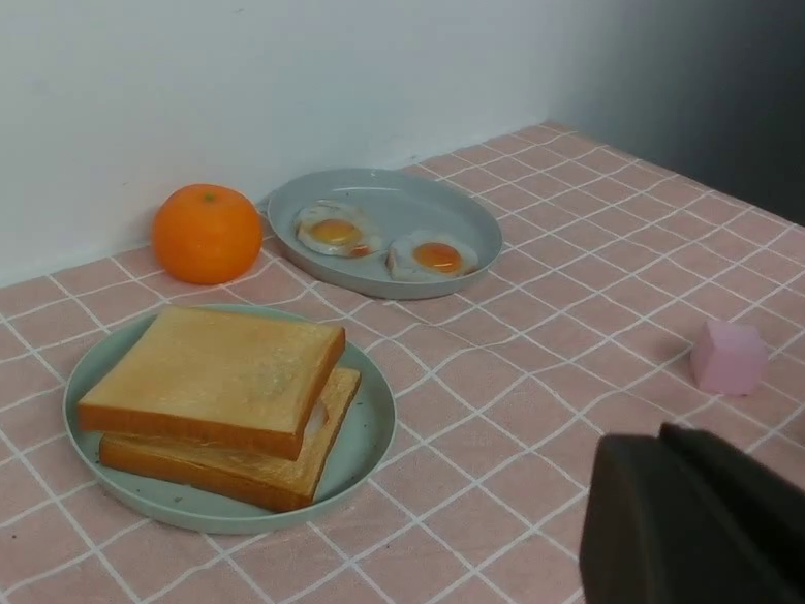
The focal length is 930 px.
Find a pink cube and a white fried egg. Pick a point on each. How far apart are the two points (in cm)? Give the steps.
Pink cube: at (726, 361), depth ≈ 63.0 cm
White fried egg: at (336, 232), depth ≈ 75.5 cm
Difference in the image plane ≈ 27.3 cm
Depth difference = 75.5 - 63.0 = 12.5 cm
Distance = √(difference in the image plane² + depth difference²) = √(27.3² + 12.5²) = 30.0 cm
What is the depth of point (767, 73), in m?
1.279
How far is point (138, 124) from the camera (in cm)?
67.1
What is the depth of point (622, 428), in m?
0.609
